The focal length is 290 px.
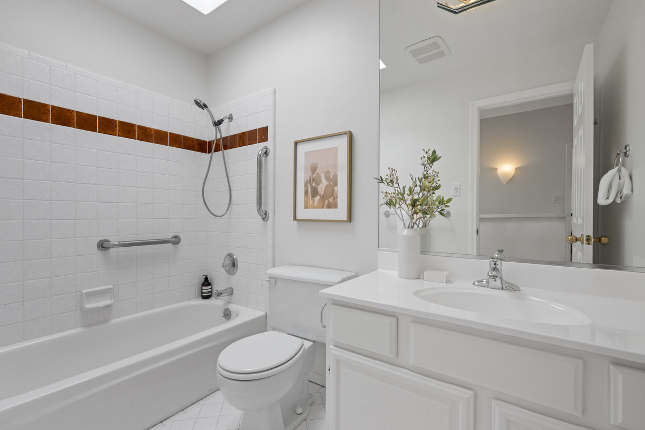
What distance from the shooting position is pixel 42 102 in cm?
167

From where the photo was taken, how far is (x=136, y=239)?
6.82 feet

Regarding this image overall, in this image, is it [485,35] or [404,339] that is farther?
[485,35]

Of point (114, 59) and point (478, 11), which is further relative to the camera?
point (114, 59)

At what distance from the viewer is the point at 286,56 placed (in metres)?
2.01

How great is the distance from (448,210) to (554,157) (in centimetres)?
44

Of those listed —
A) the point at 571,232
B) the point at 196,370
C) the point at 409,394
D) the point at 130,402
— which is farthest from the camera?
the point at 196,370

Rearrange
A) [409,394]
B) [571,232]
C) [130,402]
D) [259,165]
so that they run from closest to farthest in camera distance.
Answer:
[409,394] → [571,232] → [130,402] → [259,165]

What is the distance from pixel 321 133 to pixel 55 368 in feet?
6.68

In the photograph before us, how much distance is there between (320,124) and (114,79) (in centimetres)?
143

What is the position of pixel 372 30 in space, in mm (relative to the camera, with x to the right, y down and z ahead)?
(274, -1013, 1611)

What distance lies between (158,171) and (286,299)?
139 cm

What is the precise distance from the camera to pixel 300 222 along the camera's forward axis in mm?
1947

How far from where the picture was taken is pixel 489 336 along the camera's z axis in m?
0.80

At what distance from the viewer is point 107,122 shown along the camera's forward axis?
6.33ft

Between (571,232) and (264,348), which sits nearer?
(571,232)

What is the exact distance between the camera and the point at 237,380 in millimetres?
1255

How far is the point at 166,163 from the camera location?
225cm

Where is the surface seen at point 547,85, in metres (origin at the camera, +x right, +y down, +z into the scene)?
(0.87, -0.50, 1.12)

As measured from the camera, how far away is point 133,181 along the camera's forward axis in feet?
6.75

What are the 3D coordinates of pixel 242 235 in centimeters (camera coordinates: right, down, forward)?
(-61, 15, 224)

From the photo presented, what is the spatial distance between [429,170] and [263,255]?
128cm

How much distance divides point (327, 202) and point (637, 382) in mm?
1408
